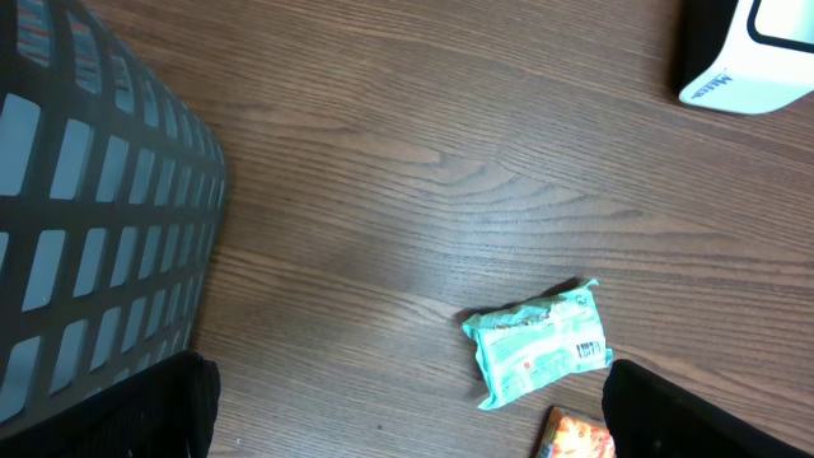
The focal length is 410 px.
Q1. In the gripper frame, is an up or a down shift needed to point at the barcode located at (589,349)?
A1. Down.

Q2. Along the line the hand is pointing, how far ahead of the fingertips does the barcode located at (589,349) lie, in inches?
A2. 7.6 inches.

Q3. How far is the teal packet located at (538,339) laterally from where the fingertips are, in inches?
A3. 4.1 inches to the right.

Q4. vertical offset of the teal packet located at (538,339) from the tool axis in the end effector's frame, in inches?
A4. 6.0 inches down.

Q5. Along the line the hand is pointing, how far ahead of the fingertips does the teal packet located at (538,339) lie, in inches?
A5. 7.5 inches.

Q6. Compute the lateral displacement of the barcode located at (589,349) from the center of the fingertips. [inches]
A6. 5.9 inches to the right.

